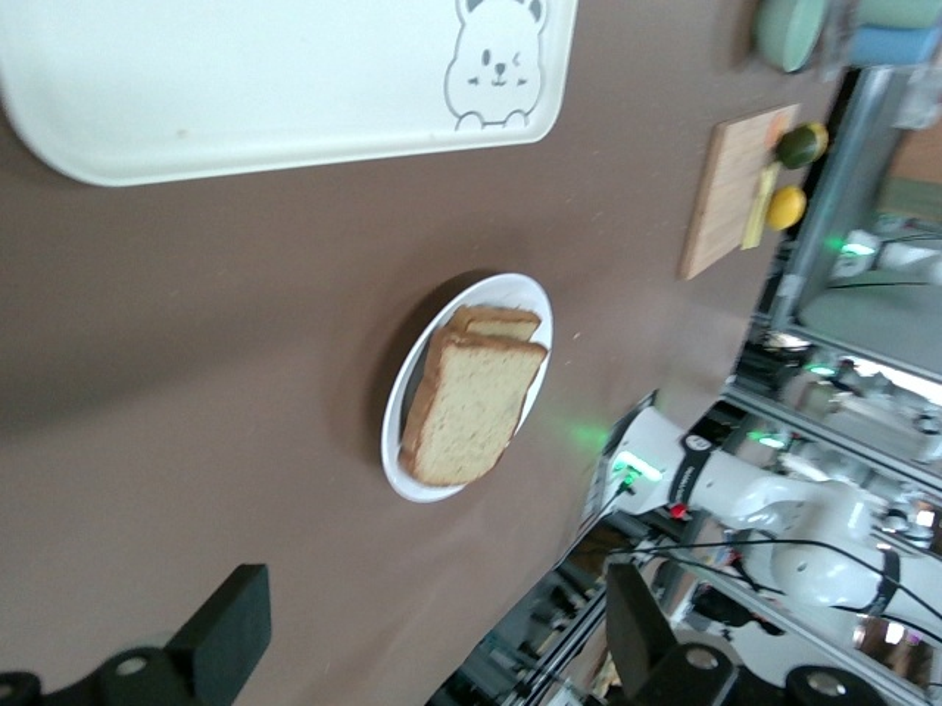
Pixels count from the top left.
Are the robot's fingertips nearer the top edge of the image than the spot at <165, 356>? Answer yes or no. no
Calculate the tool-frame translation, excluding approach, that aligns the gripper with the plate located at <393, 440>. left 5.8cm, then down 3.1cm
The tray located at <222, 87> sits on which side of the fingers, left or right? left
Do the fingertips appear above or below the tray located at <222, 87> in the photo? below
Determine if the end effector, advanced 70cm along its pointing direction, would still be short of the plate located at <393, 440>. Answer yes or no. no
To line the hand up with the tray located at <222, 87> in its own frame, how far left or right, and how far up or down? left 11.4cm, then up 18.5cm
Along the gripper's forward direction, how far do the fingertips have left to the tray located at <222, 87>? 13.0cm
